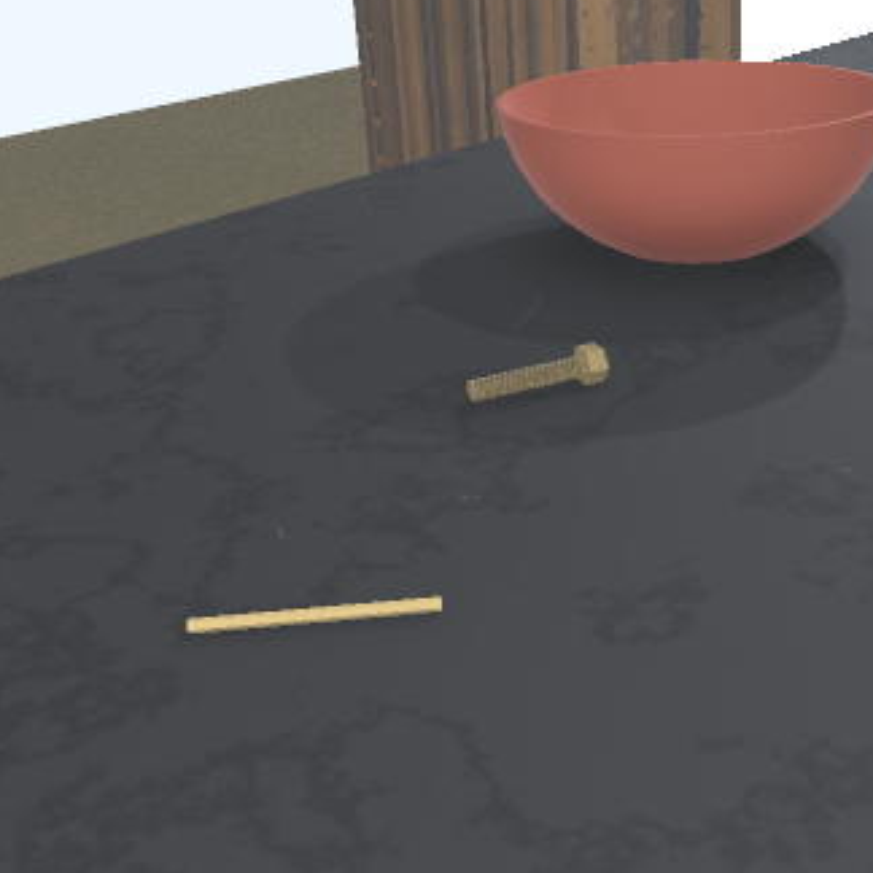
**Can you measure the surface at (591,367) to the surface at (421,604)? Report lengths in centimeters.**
14.6

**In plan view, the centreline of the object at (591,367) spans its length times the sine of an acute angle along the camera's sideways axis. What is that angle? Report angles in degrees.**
71

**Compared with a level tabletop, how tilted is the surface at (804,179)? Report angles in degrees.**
67

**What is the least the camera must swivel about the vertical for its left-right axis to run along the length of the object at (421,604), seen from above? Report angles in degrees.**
0

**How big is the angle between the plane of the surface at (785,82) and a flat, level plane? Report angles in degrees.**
78

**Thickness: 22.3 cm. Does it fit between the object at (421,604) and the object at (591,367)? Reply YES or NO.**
NO

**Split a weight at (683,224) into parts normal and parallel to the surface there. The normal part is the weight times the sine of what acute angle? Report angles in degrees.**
37

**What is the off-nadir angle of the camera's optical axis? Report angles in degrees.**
65

